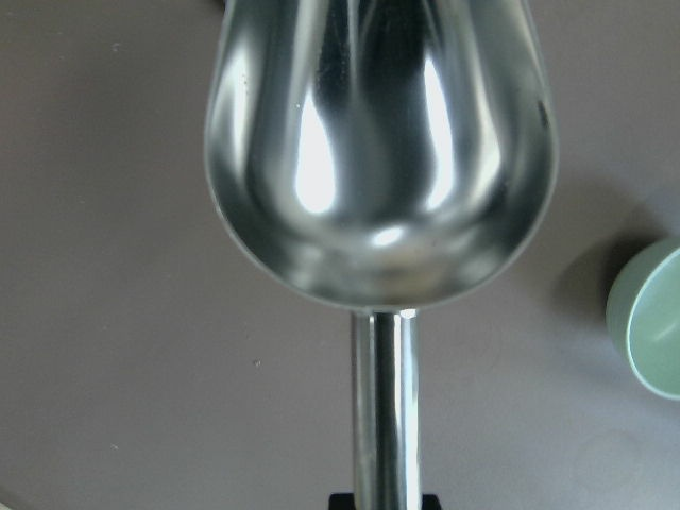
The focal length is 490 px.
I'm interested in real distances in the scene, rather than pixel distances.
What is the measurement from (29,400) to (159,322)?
112 mm

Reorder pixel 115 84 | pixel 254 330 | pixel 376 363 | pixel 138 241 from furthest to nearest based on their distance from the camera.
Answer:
pixel 254 330 → pixel 138 241 → pixel 115 84 → pixel 376 363

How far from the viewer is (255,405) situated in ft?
1.259

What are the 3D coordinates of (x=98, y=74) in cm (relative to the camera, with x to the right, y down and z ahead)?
(-15.3, -11.2, 30.8)

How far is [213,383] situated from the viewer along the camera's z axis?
374 millimetres

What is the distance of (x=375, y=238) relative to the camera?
0.391 ft

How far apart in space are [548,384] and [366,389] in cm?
36.3

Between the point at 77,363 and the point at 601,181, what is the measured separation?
0.414 metres

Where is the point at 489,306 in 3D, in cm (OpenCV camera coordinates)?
(11.8, 4.2, 39.1)

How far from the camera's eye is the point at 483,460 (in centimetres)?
42.9

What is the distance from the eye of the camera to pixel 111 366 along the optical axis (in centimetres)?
35.9

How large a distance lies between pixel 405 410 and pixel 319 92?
0.076 metres

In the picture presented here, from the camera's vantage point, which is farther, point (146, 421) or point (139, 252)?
point (146, 421)

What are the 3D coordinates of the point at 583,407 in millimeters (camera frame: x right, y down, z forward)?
(213, 135, 430)

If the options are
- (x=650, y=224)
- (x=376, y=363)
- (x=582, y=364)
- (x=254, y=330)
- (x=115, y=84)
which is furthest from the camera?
(x=582, y=364)

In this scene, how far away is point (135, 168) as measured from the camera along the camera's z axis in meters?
0.326

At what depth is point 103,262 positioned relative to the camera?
339 mm

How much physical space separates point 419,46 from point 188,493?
396 mm

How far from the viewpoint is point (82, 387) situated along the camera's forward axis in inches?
14.15

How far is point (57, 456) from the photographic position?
0.371 meters

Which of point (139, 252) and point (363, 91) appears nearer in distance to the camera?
point (363, 91)

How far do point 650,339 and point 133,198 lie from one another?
1.349 ft

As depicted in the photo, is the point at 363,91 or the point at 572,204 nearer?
the point at 363,91
